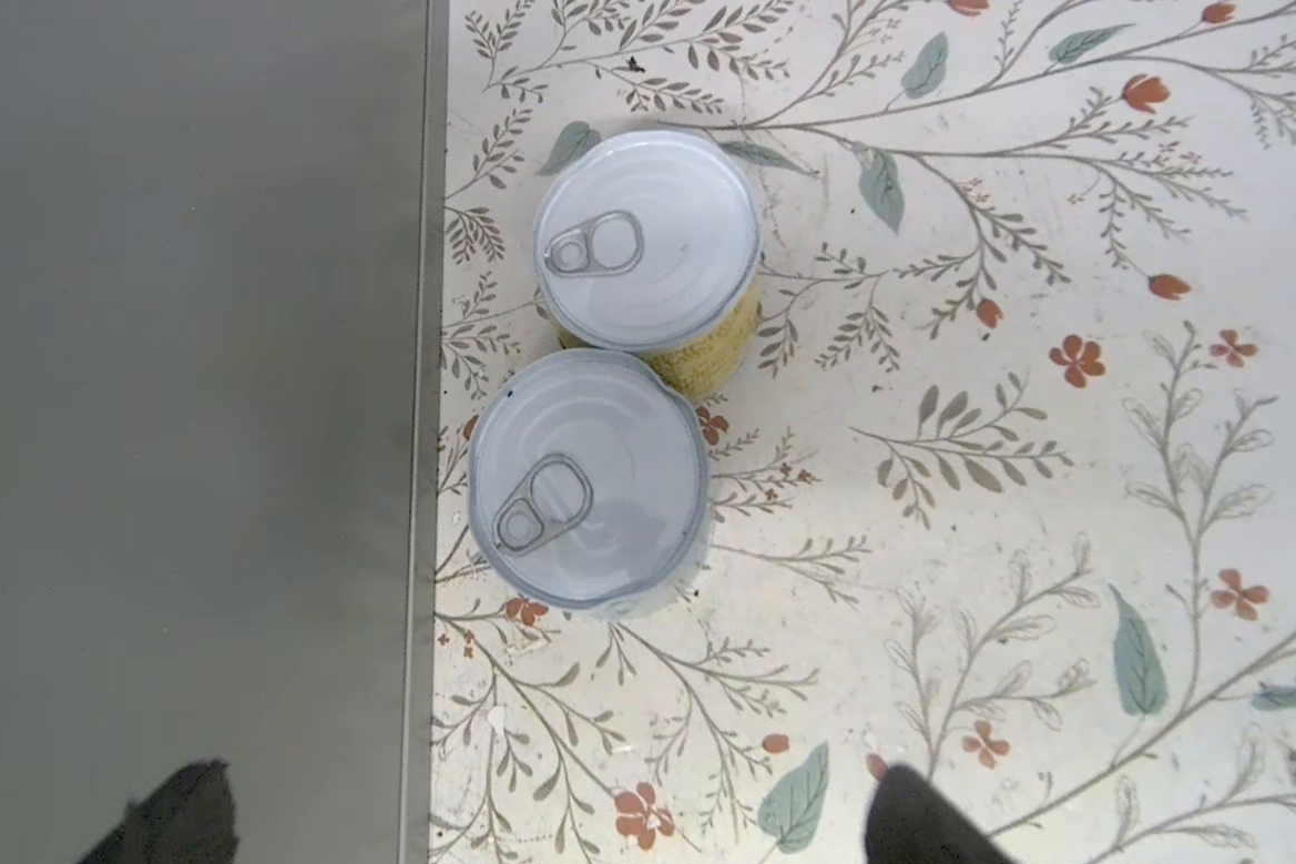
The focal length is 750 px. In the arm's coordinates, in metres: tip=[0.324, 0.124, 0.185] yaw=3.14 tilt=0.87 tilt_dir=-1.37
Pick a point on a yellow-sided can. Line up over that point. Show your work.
Yellow-sided can: pixel (645, 242)
Spot straight below the gripper: (662, 739)
Error right in the picture ≈ 0.009 m (measured in the arm's xy plane; from this camera angle, the point appears left of the landing spot)
Error up in the picture ≈ 0.142 m
Picture right, in the arm's axes = (cos(yaw), sin(yaw)) = (cos(3.14), sin(3.14)) = (-1.000, 0.002)
Picture up, in the arm's axes = (-sin(yaw), cos(yaw)) = (-0.002, -1.000)
Move = error right * picture right + error up * picture up = 0.009 * (-1.000, 0.002) + 0.142 * (-0.002, -1.000) = (-0.009, -0.142) m
Target = tip + move = (0.324, 0.124) + (-0.009, -0.142) = (0.315, -0.018) m
Distance to move = sqrt((-0.009)^2 + (-0.142)^2) = 0.142 m
Lined up before the move (within 0.02 m)? 0.142 >= 0.02, so no
